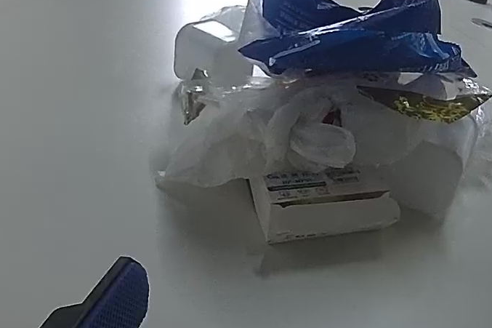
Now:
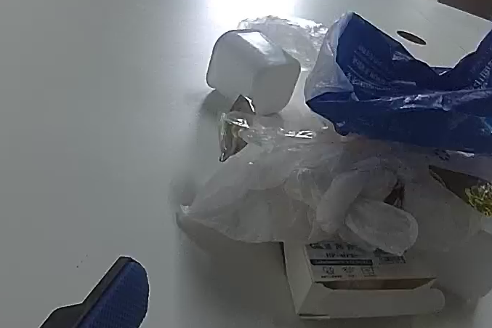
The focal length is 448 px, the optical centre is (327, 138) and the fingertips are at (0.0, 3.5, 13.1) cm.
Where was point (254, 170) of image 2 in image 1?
[213, 125]
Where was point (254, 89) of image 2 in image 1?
[215, 67]
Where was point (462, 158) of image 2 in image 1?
[391, 78]
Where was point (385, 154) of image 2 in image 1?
[318, 84]
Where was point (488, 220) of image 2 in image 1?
[428, 129]
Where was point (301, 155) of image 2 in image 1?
[248, 102]
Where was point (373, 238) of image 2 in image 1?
[316, 156]
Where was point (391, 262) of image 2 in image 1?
[343, 180]
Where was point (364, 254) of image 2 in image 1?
[317, 177]
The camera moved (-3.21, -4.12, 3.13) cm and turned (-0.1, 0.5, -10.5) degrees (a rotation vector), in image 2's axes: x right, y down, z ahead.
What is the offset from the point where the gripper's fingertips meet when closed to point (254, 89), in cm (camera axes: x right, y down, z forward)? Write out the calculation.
Same point in image 1: (215, 67)
Lens distortion: small
Corrected for the turn = (215, 67) rotated by (0.1, -0.5, 10.5) degrees = (226, 46)
Shift in y = 46 - 89 = -43 px
Pixels from centre = 46 - 138 = -92 px
Depth = (focal length * move down - pixels from centre * move ahead) / shift = (448 * (-4.12) - (-92) * 3.13) / (-43) = (-1845.76 - (-287.96)) / (-43) = -1557.8 / (-43) = 36.2 cm
Right of the camera = (x - centre x) * depth / focal length = (254 - 327) * 36.2 / 448 = -5.9 cm
Down from the camera = (y - centre y) * depth / focal length = (89 - 138) * 36.2 / 448 = -4.0 cm
Offset = (right, down, depth) - fingertips = (-5.9, -4.0, 36.2) - (0.0, 3.5, 13.1) = (-5.9, -7.5, 23.1) cm
Between the fingers? no
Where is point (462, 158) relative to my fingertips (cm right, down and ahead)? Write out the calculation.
Same point in image 1: (391, 78)
Lens distortion: small
Corrected for the turn = (391, 78) rotated by (0.1, -0.5, 10.5) degrees = (397, 90)
Shift in y = 90 - 158 = -68 px
Pixels from centre = 90 - 138 = -48 px
Depth = (focal length * move down - pixels from centre * move ahead) / shift = (448 * (-4.12) - (-48) * 3.13) / (-68) = (-1845.76 - (-150.24)) / (-68) = -1695.52 / (-68) = 24.9 cm
Right of the camera: about 7.8 cm
Down from the camera: about 1.2 cm
Offset = (right, down, depth) - fingertips = (7.8, 1.2, 24.9) - (0.0, 3.5, 13.1) = (7.8, -2.3, 11.8) cm
Between the fingers? no
